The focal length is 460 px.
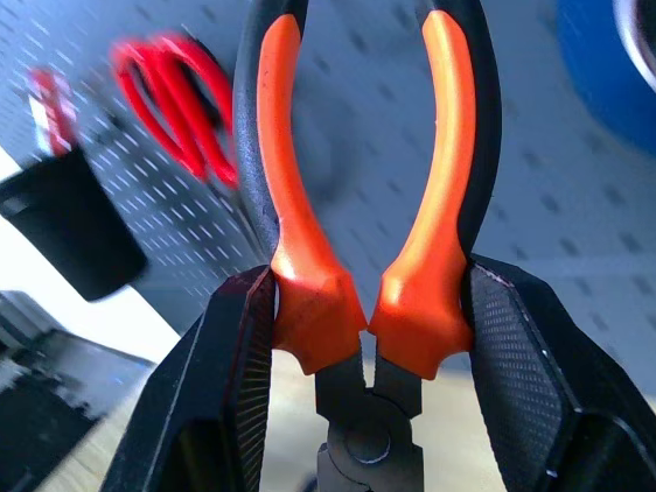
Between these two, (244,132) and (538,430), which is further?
(244,132)

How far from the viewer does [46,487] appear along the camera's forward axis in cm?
60.0

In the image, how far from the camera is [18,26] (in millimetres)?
356

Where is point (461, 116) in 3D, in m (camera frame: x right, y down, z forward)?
(0.026, -0.025, 0.089)

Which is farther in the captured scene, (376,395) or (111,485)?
(376,395)

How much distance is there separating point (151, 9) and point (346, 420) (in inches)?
10.56

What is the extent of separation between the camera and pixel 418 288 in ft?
0.283

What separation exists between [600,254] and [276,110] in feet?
0.643

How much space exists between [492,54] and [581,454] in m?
0.073

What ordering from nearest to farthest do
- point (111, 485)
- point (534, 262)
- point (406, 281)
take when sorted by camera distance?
point (111, 485)
point (406, 281)
point (534, 262)

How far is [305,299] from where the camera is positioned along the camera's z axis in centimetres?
8.8

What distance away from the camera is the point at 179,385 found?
6.3cm

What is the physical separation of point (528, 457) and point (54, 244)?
14.45 inches

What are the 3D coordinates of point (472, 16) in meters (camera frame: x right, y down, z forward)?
(0.029, -0.045, 0.091)

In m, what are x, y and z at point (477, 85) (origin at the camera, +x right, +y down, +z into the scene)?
(0.029, -0.031, 0.090)

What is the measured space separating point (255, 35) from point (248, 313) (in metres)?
0.059

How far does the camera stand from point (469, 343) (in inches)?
3.47

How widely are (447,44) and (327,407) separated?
0.075 meters

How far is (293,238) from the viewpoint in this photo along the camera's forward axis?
9.0cm

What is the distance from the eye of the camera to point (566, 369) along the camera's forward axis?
6.2cm

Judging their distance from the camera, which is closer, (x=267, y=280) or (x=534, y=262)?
(x=267, y=280)

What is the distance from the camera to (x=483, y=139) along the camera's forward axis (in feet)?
0.292

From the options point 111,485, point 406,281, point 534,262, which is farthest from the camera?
point 534,262
